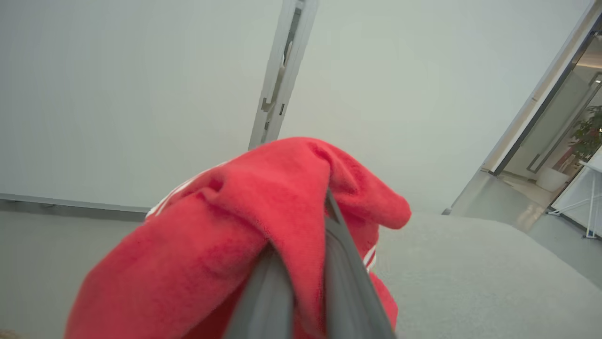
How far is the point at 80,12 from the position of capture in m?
0.461

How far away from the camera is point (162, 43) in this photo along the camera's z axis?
532mm

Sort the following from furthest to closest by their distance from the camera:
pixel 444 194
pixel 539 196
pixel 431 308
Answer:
pixel 539 196 > pixel 444 194 > pixel 431 308

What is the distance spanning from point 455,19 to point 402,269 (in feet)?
2.439

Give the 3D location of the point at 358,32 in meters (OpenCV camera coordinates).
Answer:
(0.161, -0.377, 0.634)

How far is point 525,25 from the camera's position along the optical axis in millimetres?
747

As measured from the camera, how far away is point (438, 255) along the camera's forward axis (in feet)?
1.603

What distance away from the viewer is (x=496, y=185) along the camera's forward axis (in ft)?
10.411

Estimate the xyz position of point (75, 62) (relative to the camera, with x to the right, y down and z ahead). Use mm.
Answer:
(-515, -242, 502)

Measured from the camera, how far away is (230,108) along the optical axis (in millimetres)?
652

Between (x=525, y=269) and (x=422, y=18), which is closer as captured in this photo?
(x=525, y=269)

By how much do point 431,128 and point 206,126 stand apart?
2.627ft

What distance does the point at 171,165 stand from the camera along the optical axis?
68.7cm

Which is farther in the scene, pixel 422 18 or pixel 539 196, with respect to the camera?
pixel 539 196

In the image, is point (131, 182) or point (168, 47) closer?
point (168, 47)

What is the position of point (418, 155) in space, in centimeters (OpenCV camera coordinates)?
(47.7, -5.1, 93.0)

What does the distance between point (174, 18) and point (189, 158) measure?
0.361 metres

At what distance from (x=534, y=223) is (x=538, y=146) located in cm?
192.9

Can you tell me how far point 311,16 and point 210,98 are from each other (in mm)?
341

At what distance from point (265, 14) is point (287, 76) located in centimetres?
15.9

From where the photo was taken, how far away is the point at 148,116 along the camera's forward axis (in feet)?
1.980

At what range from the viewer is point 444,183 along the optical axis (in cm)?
106.1

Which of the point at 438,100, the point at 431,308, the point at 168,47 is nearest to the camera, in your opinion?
the point at 431,308
